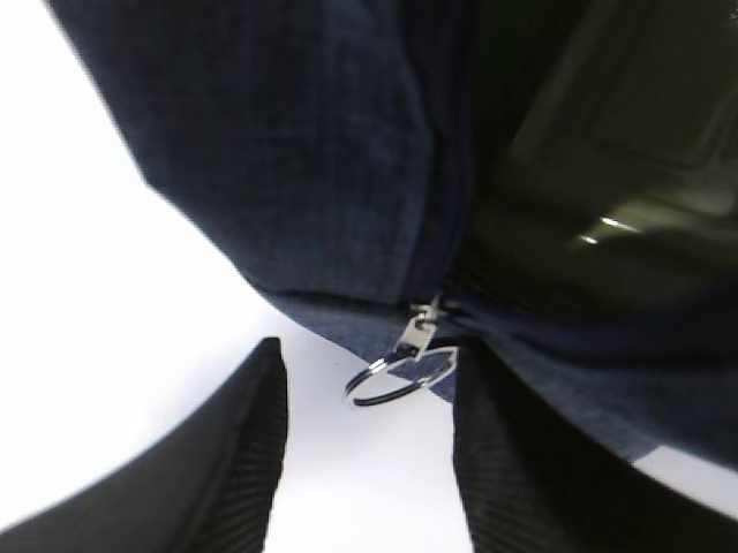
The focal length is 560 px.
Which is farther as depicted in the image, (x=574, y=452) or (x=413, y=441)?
(x=413, y=441)

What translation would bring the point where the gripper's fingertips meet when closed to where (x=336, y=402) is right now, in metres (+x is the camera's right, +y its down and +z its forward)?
(-0.012, 0.030, 0.094)

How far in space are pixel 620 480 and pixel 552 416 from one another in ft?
0.057

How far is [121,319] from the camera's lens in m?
0.245

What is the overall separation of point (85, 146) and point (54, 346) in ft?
0.330

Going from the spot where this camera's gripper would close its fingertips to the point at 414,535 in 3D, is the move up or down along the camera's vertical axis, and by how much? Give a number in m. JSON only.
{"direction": "down", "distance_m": 0.070}

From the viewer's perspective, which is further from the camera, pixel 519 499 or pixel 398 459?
pixel 398 459

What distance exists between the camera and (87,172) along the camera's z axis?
0.278 meters

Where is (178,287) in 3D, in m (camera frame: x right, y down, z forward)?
(-0.084, 0.014, 0.246)

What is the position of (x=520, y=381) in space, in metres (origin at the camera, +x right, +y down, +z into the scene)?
(0.025, 0.021, 0.096)

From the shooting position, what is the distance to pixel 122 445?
0.736 ft

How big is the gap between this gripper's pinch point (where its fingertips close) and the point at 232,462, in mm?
48

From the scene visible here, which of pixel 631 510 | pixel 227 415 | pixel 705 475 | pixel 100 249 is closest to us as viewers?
pixel 631 510

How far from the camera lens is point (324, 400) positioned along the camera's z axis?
0.708 ft

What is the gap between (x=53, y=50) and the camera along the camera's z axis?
1.028 feet

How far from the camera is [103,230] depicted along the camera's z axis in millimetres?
264

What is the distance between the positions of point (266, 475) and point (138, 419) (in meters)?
0.149

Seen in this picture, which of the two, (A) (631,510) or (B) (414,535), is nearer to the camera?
(A) (631,510)

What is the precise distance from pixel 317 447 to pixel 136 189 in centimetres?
14.9

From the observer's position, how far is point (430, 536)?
0.632 ft

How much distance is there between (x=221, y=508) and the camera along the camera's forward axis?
7.2cm

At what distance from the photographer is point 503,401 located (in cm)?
9.0

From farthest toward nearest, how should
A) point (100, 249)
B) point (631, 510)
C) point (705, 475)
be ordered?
point (100, 249), point (705, 475), point (631, 510)

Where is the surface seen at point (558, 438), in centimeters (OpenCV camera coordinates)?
(2.6, 2.6, 8.0)

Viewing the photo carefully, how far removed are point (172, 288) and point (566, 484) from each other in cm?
20.9

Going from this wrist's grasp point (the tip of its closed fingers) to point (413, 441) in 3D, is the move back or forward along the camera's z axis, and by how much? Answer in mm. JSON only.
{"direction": "forward", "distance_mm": 84}

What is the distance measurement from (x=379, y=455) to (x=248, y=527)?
12.3cm
